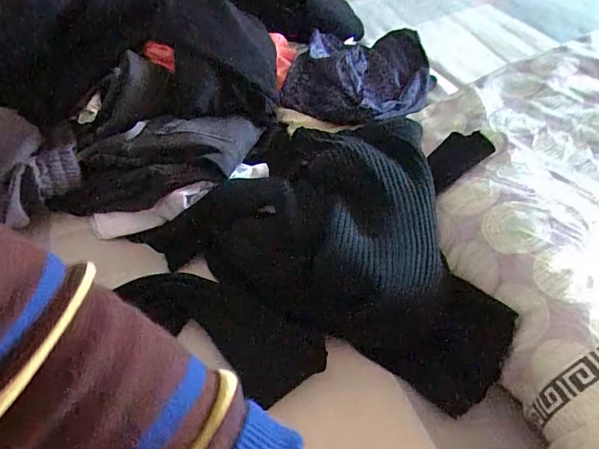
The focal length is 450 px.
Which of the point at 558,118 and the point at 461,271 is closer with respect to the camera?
the point at 461,271

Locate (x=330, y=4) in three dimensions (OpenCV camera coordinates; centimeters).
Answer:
(6.3, -44.2, 91.3)

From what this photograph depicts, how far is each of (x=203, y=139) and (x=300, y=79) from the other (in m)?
0.228

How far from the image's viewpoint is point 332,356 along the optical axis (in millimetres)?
446

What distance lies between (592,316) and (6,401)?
39.4 centimetres

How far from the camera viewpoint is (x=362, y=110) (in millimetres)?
658

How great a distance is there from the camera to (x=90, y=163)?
0.607 meters

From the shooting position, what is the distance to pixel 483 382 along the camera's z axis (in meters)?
0.424

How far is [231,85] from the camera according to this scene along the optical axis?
0.627m

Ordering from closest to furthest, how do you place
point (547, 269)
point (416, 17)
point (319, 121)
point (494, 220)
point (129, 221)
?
point (547, 269) < point (494, 220) < point (129, 221) < point (319, 121) < point (416, 17)

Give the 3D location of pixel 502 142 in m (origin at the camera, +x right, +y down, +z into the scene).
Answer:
(0.226, -0.092, 0.506)

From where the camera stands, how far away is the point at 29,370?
0.214 m

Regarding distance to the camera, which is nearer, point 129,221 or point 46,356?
point 46,356

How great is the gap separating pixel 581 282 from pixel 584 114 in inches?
9.44

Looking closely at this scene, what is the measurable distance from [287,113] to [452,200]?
316mm

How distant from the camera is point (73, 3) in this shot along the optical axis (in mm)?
700

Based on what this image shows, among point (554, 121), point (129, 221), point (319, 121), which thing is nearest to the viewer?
point (554, 121)

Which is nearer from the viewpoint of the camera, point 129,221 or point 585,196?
point 585,196

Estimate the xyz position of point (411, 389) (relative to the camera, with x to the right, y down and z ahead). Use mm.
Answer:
(109, 160, 440)

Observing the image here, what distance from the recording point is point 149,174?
1.900 ft

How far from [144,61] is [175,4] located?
0.126 meters

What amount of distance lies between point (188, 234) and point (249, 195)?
3.54 inches

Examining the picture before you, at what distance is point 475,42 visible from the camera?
92.5cm
